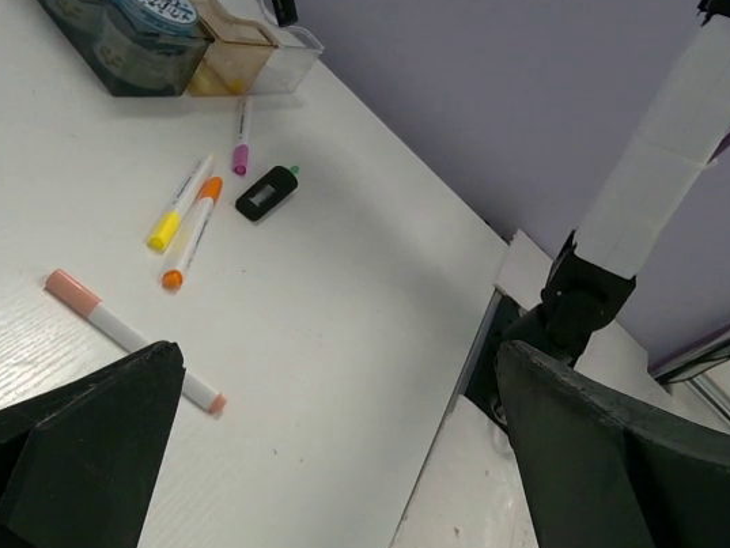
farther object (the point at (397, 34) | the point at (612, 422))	The point at (397, 34)
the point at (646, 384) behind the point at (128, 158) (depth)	33 centimetres
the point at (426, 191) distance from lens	69 centimetres
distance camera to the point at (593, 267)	46 centimetres
